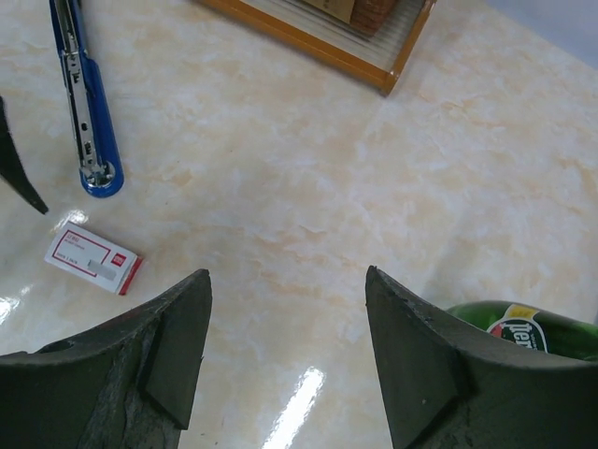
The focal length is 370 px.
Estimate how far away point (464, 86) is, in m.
0.436
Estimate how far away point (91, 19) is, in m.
0.399
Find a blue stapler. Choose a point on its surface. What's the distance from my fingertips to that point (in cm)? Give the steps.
Where the fingertips would meet: at (289, 277), depth ≈ 14.9 cm
Blue stapler: at (100, 168), depth ≈ 32.9 cm
Ahead = object depth - fingertip depth = 32.9 - 14.9 = 18.0 cm
Right of the fingertips ≈ -17.6 cm
Down from the fingertips ≈ -7.3 cm
Distance = sqrt(ahead^2 + right^2 + down^2) = sqrt(18.0^2 + (-17.6)^2 + (-7.3)^2) = 26.2 cm
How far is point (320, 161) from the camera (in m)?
0.384
